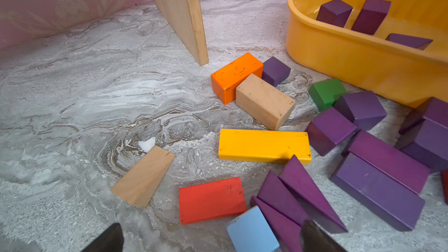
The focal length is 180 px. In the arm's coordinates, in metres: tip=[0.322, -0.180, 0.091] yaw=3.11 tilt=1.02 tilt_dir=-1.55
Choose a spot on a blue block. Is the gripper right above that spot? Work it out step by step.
Blue block: pixel (254, 240)
Spot straight below the gripper: (220, 236)
Gap right in the image: about 0.027 m
Gap up in the image: about -0.004 m
Image right, in the arm's axes = (cos(yaw), sin(yaw)) = (cos(3.11), sin(3.11)) = (-1.000, 0.032)
Image up, in the arm's axes = (-sin(yaw), cos(yaw)) = (-0.032, -1.000)
Move = gap right * image right + gap up * image up = 0.027 * (-1.000, 0.032) + (-0.004) * (-0.032, -1.000) = (-0.027, 0.005) m
Target = tip + move = (0.322, -0.180) + (-0.027, 0.005) = (0.295, -0.175) m
Distance to move = sqrt((-0.027)^2 + 0.005^2) = 0.027 m
Lined up (within 0.02 m)? 0.027 >= 0.02, so no
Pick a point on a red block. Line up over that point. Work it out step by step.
Red block: pixel (207, 201)
Spot straight below the gripper: (220, 236)
Gap right in the image: about -0.010 m
Gap up in the image: about 0.026 m
Image right, in the arm's axes = (cos(yaw), sin(yaw)) = (cos(3.11), sin(3.11)) = (-1.000, 0.032)
Image up, in the arm's axes = (-sin(yaw), cos(yaw)) = (-0.032, -1.000)
Move = gap right * image right + gap up * image up = -0.010 * (-1.000, 0.032) + 0.026 * (-0.032, -1.000) = (0.009, -0.026) m
Target = tip + move = (0.322, -0.180) + (0.009, -0.026) = (0.331, -0.206) m
Distance to move = sqrt(0.009^2 + (-0.026)^2) = 0.028 m
Lined up before the move (within 0.02 m)? 0.028 >= 0.02, so no
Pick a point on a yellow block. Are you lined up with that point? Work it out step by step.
Yellow block: pixel (263, 146)
Spot straight below the gripper: (220, 236)
Gap right in the image: about 0.047 m
Gap up in the image: about 0.074 m
Image right, in the arm's axes = (cos(yaw), sin(yaw)) = (cos(3.11), sin(3.11)) = (-1.000, 0.032)
Image up, in the arm's axes = (-sin(yaw), cos(yaw)) = (-0.032, -1.000)
Move = gap right * image right + gap up * image up = 0.047 * (-1.000, 0.032) + 0.074 * (-0.032, -1.000) = (-0.049, -0.072) m
Target = tip + move = (0.322, -0.180) + (-0.049, -0.072) = (0.273, -0.252) m
Distance to move = sqrt((-0.049)^2 + (-0.072)^2) = 0.087 m
Lined up (within 0.02 m)? 0.087 >= 0.02, so no
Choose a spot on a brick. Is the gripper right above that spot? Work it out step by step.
Brick: pixel (329, 128)
Spot straight below the gripper: (220, 236)
Gap right in the image: about 0.106 m
Gap up in the image: about 0.081 m
Image right, in the arm's axes = (cos(yaw), sin(yaw)) = (cos(3.11), sin(3.11)) = (-1.000, 0.032)
Image up, in the arm's axes = (-sin(yaw), cos(yaw)) = (-0.032, -1.000)
Move = gap right * image right + gap up * image up = 0.106 * (-1.000, 0.032) + 0.081 * (-0.032, -1.000) = (-0.109, -0.078) m
Target = tip + move = (0.322, -0.180) + (-0.109, -0.078) = (0.213, -0.258) m
Distance to move = sqrt((-0.109)^2 + (-0.078)^2) = 0.134 m
Lined up (within 0.02 m)? 0.134 >= 0.02, so no
